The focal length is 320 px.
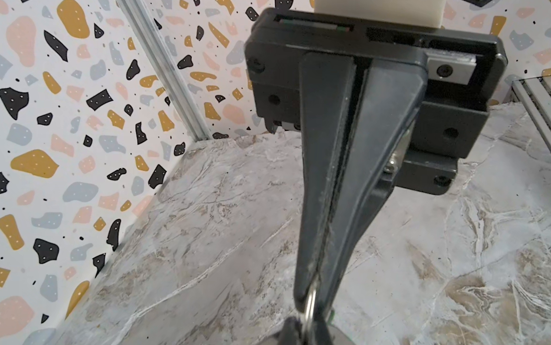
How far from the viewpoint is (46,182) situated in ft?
1.77

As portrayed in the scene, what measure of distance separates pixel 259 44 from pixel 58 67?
581 millimetres

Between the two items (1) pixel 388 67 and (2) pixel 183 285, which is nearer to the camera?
(1) pixel 388 67

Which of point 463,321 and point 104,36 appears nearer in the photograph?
point 463,321

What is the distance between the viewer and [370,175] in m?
0.10

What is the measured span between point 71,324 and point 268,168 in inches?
15.22

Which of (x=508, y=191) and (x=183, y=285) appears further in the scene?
(x=183, y=285)

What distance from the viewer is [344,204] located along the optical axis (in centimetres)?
9.5

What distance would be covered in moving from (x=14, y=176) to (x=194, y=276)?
0.988ft

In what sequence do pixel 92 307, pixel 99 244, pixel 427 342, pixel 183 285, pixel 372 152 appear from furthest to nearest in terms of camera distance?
1. pixel 99 244
2. pixel 92 307
3. pixel 183 285
4. pixel 427 342
5. pixel 372 152

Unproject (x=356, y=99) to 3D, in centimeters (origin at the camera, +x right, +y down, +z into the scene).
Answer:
(3.1, -2.6, 11.5)

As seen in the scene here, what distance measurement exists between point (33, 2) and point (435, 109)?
0.65 meters

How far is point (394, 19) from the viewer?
0.12m

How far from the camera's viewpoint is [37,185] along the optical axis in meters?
0.53

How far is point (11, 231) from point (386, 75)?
0.58 m

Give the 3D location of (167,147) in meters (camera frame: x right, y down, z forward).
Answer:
(-0.255, -0.058, 0.778)

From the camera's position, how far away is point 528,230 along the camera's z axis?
366mm

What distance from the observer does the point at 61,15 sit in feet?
1.86

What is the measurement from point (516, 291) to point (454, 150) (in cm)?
29.4

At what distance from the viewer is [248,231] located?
52.6 centimetres

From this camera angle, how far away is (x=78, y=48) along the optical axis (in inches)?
23.39

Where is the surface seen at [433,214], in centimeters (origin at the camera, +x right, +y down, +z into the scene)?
(22.3, 5.5, 42.8)

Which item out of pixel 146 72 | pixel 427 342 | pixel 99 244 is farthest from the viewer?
pixel 146 72
